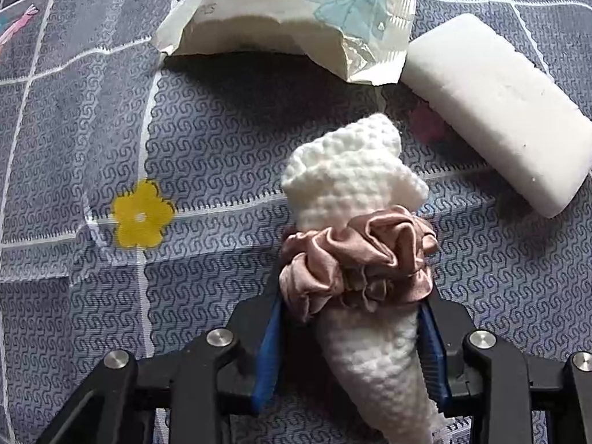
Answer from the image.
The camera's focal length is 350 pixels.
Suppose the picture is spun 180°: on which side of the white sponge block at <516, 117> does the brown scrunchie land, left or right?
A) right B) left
A
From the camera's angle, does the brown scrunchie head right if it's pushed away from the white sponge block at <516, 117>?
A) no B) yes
A
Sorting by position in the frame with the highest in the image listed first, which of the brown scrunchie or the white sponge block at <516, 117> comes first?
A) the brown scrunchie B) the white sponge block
B
